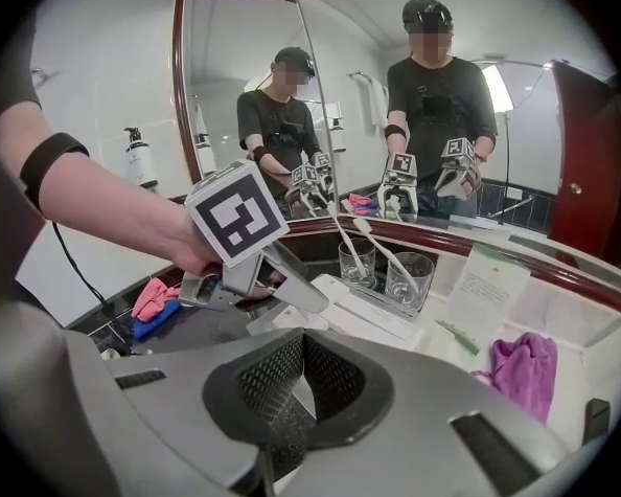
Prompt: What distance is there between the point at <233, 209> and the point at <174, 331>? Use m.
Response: 0.388 m

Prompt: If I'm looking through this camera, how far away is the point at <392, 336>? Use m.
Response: 0.175 m

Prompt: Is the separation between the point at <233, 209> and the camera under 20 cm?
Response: yes

